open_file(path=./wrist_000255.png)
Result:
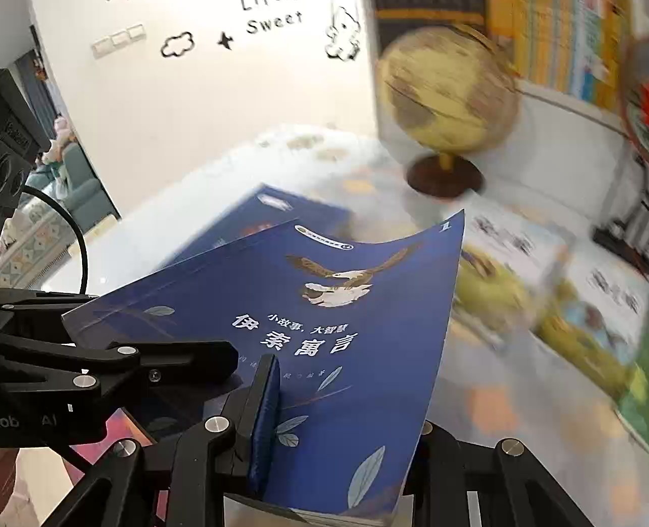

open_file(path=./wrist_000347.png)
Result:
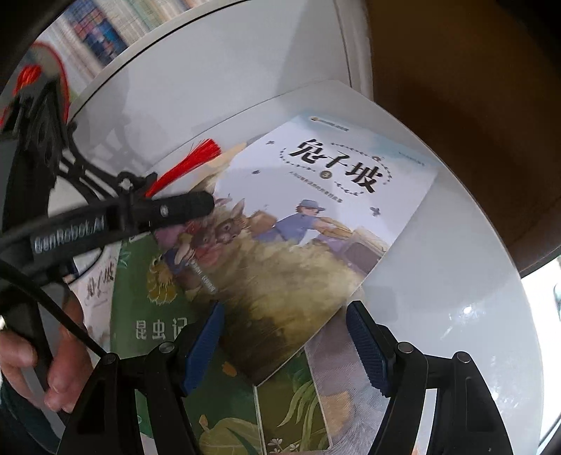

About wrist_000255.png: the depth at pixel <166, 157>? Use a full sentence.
Seen from the camera, pixel <166, 157> lies at a depth of 132.0 cm.
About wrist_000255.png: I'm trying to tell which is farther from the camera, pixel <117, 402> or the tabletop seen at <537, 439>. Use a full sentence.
Of the pair pixel <117, 402> and the tabletop seen at <537, 439>, the one farther out is the tabletop seen at <537, 439>.
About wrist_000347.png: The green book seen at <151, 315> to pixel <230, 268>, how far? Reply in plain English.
Straight-line distance, the green book seen at <151, 315> to pixel <230, 268>: 8.7 cm.
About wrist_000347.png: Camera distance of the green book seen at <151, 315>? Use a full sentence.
From the lens, the green book seen at <151, 315> is about 15.1 cm away.
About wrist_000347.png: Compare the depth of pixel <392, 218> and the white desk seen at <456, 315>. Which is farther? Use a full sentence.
Comparing pixel <392, 218> with the white desk seen at <456, 315>, the object at greater depth is pixel <392, 218>.
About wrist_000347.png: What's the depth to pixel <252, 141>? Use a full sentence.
Pixel <252, 141> appears at a camera distance of 22.5 cm.
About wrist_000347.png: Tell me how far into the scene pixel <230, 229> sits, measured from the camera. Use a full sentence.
The distance from the camera to pixel <230, 229> is 15.6 cm.
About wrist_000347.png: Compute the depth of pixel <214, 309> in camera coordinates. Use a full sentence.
Along the camera's viewing axis, pixel <214, 309> is 10.6 cm out.
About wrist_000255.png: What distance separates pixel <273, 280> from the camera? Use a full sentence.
Looking through the camera, pixel <273, 280> is about 18.0 cm away.
